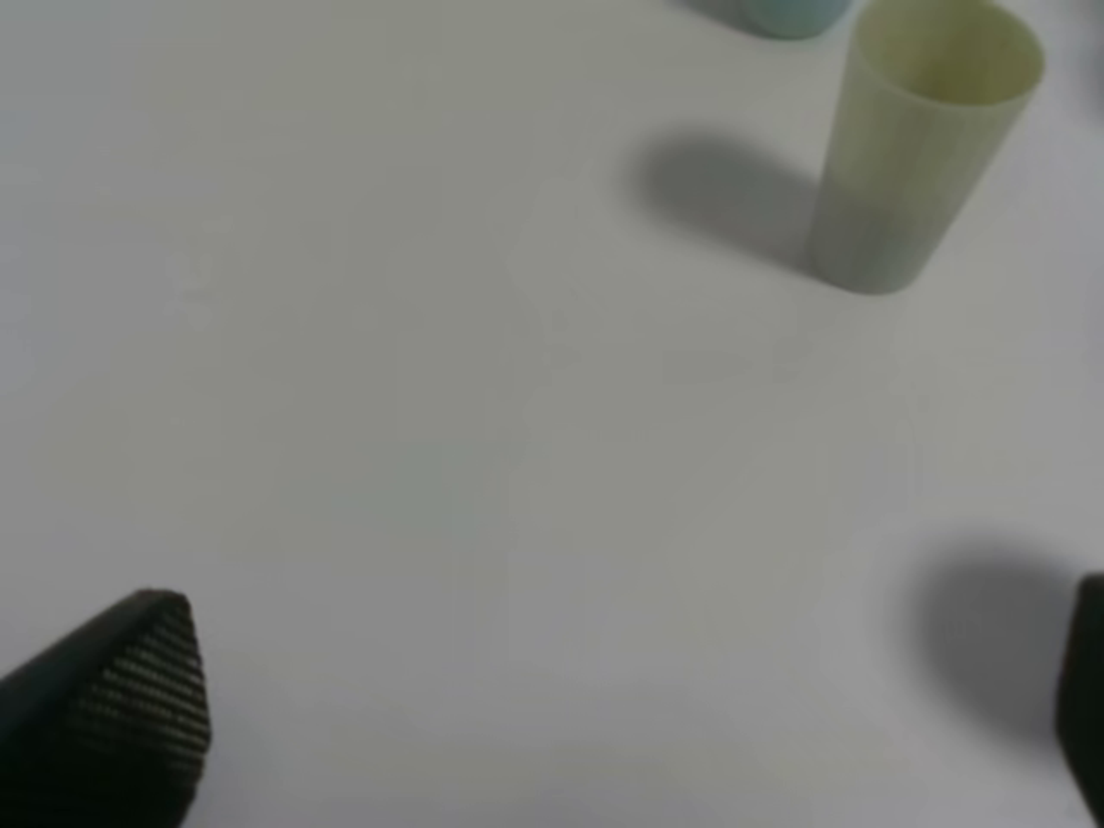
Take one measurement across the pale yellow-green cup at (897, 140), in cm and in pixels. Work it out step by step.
Physical size ≈ 5.1 cm
Edge pixels: (833, 127), (988, 160)
Size in pixels = √((988 - 833)² + (160 - 127)²) = 158 px
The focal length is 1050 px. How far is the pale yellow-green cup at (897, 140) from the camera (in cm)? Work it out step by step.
Depth = focal length · physical size / size in pixels = 1050 · 5.1 / 158 = 33.9 cm
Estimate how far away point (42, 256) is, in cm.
40.1
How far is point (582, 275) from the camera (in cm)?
40.5
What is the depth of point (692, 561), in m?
0.323
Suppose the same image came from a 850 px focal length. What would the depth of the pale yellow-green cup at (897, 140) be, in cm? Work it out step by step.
Depth = focal length · physical size / size in pixels = 850 · 5.1 / 158 = 27.4 cm
